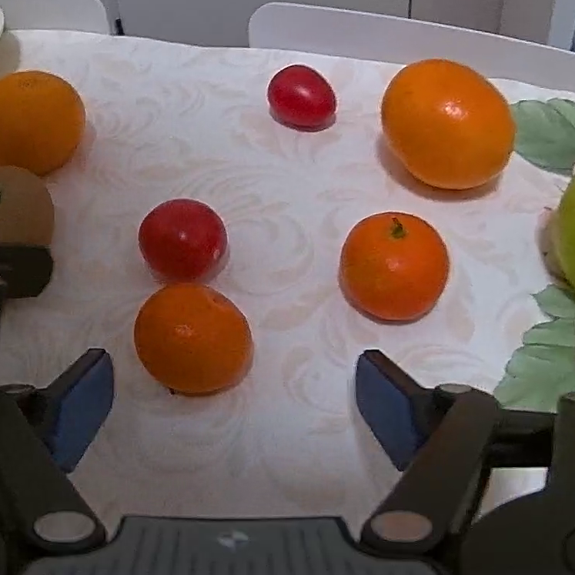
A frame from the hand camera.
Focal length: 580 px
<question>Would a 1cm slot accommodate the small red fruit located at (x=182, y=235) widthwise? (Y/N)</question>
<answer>N.</answer>
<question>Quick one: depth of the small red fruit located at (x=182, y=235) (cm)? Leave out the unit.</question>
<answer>20.4</answer>
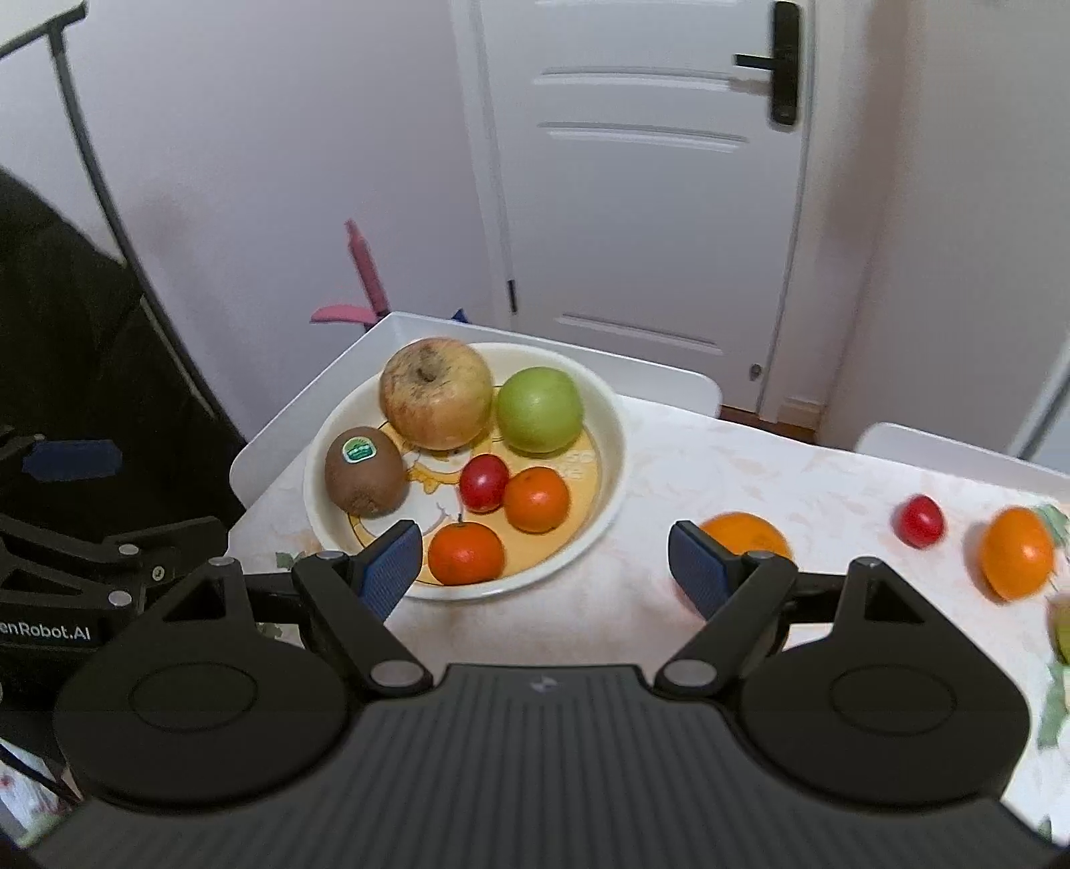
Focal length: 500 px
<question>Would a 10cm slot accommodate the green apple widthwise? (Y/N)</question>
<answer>Y.</answer>
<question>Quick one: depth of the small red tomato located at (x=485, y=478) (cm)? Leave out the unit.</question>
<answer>27.0</answer>
